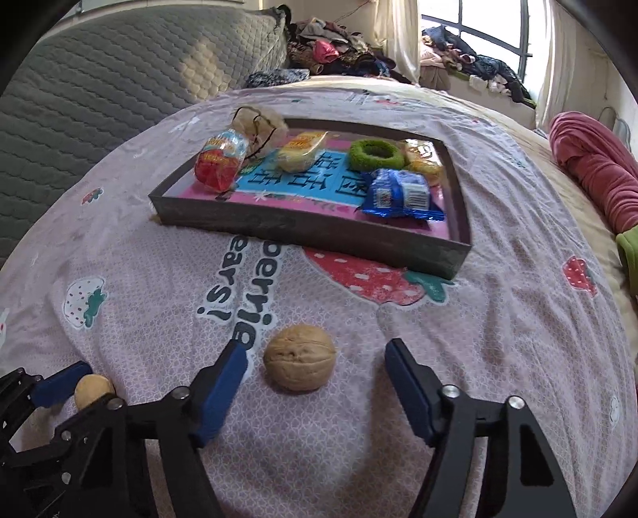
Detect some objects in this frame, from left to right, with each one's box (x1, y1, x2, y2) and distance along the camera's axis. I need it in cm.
- red wrapped snack: [194, 129, 248, 193]; 22.1 cm
- yellow wrapped snack: [276, 131, 327, 173]; 23.6 cm
- green fuzzy ring: [349, 139, 404, 172]; 24.0 cm
- blue snack packet: [360, 169, 445, 221]; 18.8 cm
- yellow wrapped snack: [403, 139, 444, 186]; 23.0 cm

